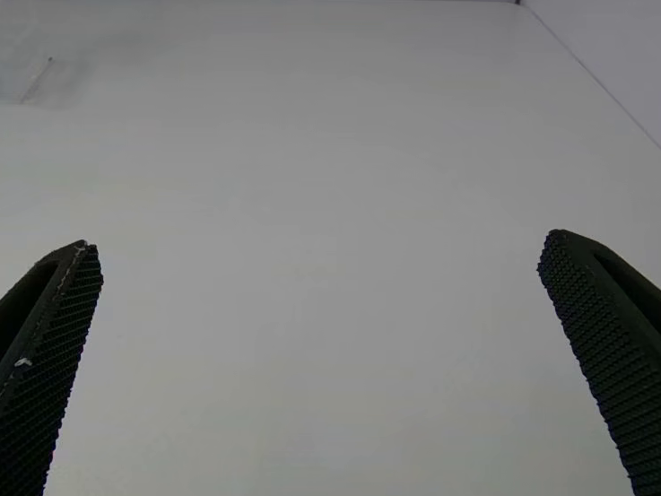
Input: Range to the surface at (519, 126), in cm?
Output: Roughly 49.4 centimetres from the viewpoint.
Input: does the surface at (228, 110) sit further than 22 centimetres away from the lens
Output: yes
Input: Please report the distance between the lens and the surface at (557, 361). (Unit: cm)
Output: Approximately 30.2 centimetres.
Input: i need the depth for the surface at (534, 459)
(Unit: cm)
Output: Around 26.0 centimetres.
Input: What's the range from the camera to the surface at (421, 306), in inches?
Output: Looks like 12.8 inches.
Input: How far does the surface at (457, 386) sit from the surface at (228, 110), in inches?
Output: That's roughly 12.2 inches.
